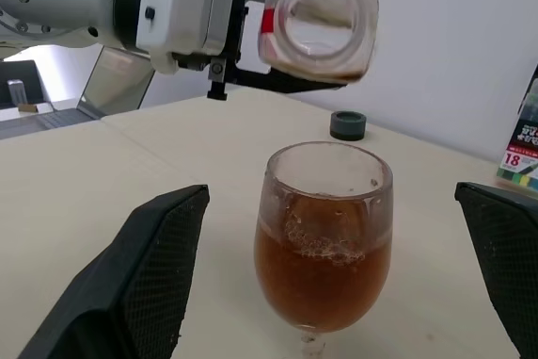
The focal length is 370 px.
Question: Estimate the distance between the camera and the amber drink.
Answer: 6.3 inches.

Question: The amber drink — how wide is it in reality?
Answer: 2.6 inches.

